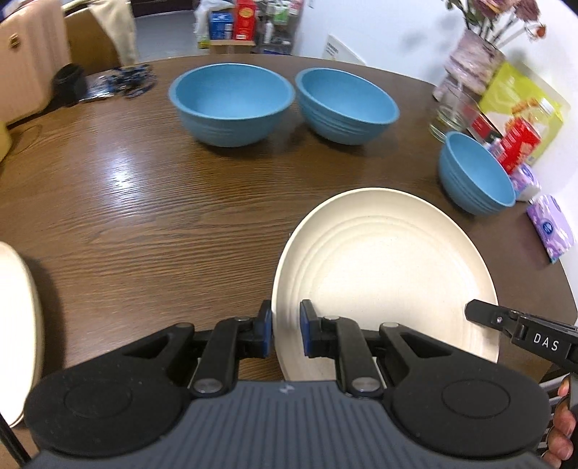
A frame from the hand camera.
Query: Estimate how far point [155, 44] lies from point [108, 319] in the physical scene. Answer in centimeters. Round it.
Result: 326 centimeters.
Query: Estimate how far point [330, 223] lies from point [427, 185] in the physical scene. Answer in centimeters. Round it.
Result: 28 centimeters.
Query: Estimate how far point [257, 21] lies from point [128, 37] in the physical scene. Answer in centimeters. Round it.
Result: 139 centimeters.
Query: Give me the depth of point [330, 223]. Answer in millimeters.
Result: 198 millimeters.
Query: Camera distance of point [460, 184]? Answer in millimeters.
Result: 324 millimeters.
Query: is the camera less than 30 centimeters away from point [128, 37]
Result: No.
